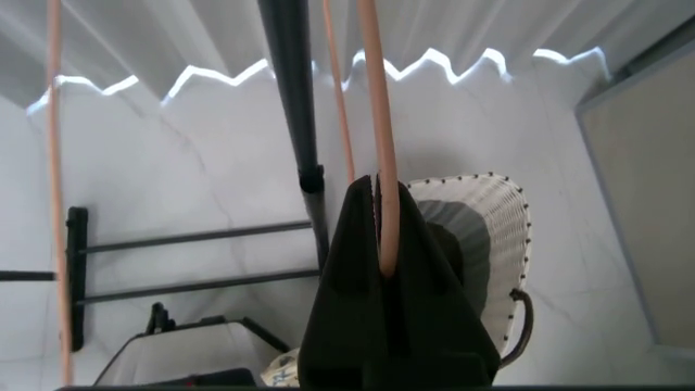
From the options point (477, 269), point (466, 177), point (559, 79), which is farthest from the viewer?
point (559, 79)

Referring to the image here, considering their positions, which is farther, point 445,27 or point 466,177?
point 445,27

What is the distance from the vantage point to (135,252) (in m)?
1.032

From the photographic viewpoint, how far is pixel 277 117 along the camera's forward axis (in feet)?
3.781

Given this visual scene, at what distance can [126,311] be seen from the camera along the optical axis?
99.6cm

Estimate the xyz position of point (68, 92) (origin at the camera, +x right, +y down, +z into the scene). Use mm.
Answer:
(-899, -335, 1120)

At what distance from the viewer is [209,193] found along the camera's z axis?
108.8cm

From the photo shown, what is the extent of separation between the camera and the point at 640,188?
1031mm

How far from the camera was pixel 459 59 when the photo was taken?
1.159 metres

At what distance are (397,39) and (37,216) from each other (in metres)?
1.214

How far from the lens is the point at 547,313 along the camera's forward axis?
105.8cm

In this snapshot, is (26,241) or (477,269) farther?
(26,241)

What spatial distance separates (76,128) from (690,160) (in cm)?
177.8

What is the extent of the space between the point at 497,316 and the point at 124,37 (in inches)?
43.37

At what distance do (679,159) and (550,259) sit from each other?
42.4 cm

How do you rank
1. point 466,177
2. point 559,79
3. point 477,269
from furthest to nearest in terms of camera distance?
point 559,79, point 477,269, point 466,177

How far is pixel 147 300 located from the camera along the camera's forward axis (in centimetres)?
100.5

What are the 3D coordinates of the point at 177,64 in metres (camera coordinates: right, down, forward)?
(-0.521, -0.408, 1.076)

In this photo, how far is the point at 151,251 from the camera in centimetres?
103.6

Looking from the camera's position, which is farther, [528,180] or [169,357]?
[528,180]

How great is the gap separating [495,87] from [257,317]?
1095 millimetres

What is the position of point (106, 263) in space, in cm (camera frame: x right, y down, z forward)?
(-70.4, 20.0, 102.1)

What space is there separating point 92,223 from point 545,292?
1.403 meters
